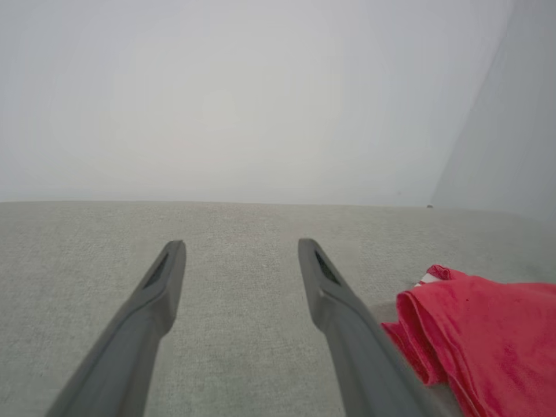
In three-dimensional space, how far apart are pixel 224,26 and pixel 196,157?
23.8 centimeters
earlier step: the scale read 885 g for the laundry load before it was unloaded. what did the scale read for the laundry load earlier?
885 g
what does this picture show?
a two-fingered gripper reaches over a plain grey surface, with a crumpled red cloth off to the right.
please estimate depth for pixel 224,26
44.6 centimeters
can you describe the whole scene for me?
two dark grey gripper fingers point forward over a flat, textured grey surface with pale walls behind it. a bunched-up red piece of fabric, with a bit of white showing at its edge, sits at the lower right and is partly cut off by the frame. nothing is between the fingers.
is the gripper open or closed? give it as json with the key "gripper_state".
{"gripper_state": "open"}
